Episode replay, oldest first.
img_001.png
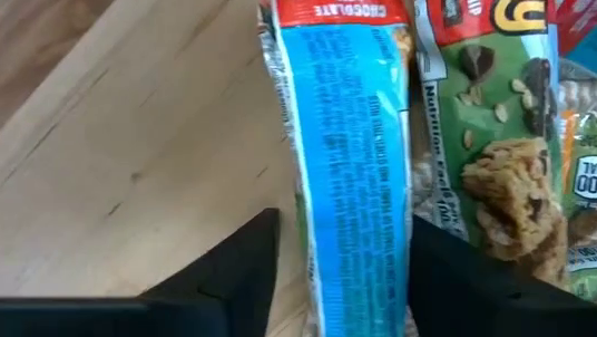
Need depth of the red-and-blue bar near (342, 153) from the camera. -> Approx. 2.7 in
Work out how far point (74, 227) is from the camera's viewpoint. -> Approx. 4.0 in
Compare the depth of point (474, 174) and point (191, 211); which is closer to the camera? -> Point (474, 174)
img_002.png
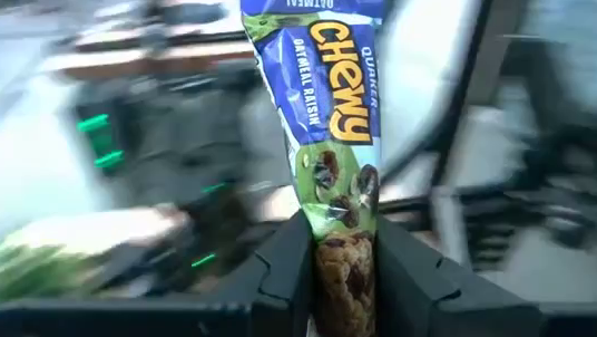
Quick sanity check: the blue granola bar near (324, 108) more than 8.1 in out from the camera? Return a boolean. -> False
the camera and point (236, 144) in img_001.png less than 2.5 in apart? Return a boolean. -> False
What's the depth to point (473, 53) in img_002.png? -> Approx. 19.1 in
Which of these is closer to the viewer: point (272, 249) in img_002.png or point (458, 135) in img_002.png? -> Point (272, 249) in img_002.png
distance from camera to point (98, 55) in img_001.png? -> Approx. 3.3 in
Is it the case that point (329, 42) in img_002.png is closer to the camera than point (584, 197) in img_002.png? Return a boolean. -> True
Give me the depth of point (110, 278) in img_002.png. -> Approx. 17.3 in
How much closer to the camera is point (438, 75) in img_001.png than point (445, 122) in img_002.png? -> 19.1 in
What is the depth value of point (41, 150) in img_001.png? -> Approx. 3.6 in
